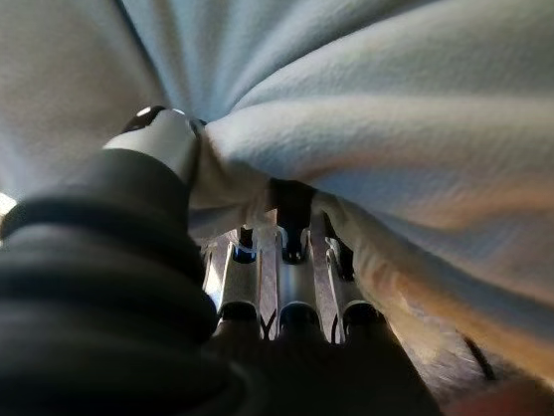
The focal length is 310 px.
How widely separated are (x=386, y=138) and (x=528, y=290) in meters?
0.05

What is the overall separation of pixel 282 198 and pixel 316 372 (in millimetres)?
54

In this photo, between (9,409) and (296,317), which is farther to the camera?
(296,317)

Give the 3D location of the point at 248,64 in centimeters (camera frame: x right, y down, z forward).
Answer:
(-0.9, -4.4, 9.0)

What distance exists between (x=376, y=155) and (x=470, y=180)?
1.9 cm

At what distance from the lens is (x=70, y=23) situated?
0.10m

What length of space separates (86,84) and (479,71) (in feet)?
0.39

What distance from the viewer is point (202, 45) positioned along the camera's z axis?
9.2cm

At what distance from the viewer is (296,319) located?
9.9 centimetres

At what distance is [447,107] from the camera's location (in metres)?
0.07

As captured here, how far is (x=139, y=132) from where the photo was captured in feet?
0.24

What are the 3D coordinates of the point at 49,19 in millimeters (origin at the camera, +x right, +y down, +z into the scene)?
(-77, -64, 98)

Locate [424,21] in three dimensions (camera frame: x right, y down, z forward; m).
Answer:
(0.030, -0.039, 0.064)

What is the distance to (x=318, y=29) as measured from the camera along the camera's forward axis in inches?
3.04

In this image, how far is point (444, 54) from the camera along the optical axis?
6.4cm

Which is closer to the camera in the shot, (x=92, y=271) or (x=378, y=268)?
(x=92, y=271)

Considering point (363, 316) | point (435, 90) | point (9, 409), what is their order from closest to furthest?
point (9, 409), point (435, 90), point (363, 316)

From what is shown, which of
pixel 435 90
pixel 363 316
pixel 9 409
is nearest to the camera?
pixel 9 409

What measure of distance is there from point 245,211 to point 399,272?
52mm

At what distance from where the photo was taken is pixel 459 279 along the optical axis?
8.6 centimetres

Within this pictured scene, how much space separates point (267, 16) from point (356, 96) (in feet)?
0.11

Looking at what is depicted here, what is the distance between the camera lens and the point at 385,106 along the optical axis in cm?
6.9

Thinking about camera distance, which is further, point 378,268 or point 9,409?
point 378,268
